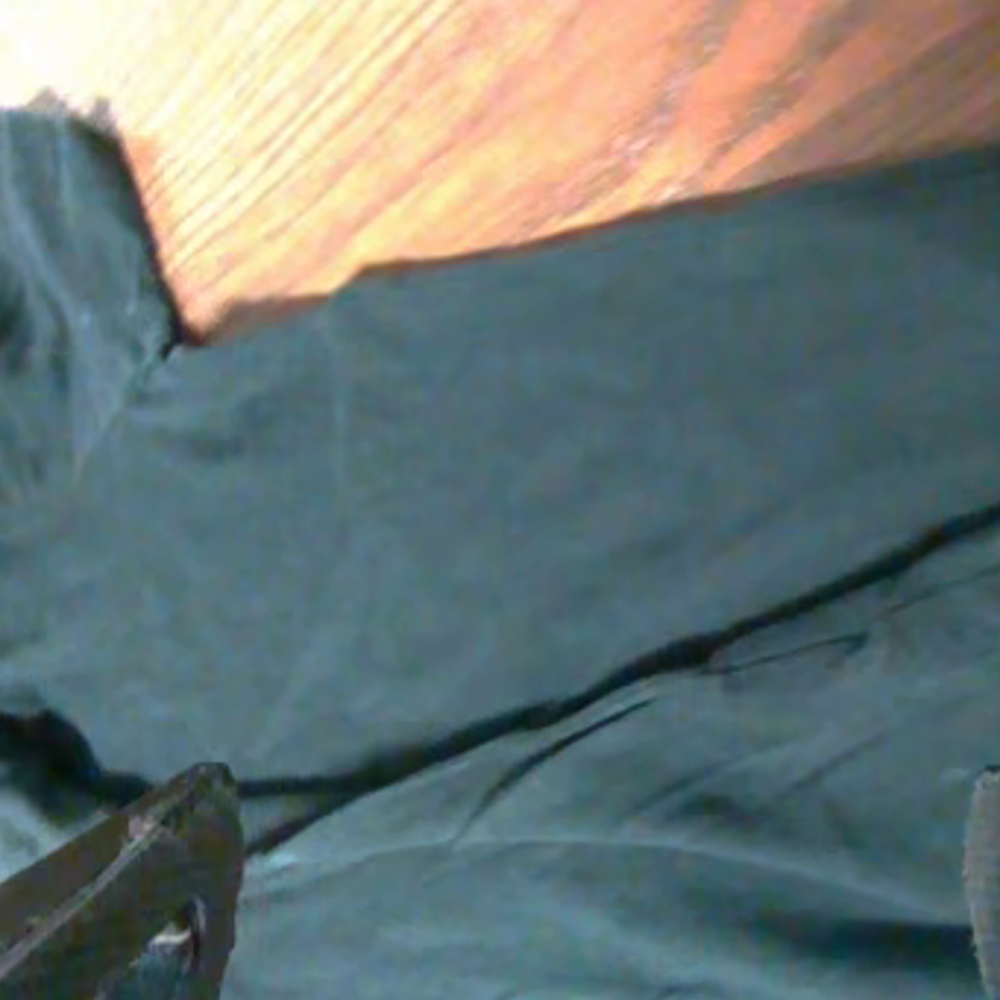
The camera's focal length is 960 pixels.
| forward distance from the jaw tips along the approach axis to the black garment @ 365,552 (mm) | 170 |
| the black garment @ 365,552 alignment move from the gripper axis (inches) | 3 to the left and 2 down |
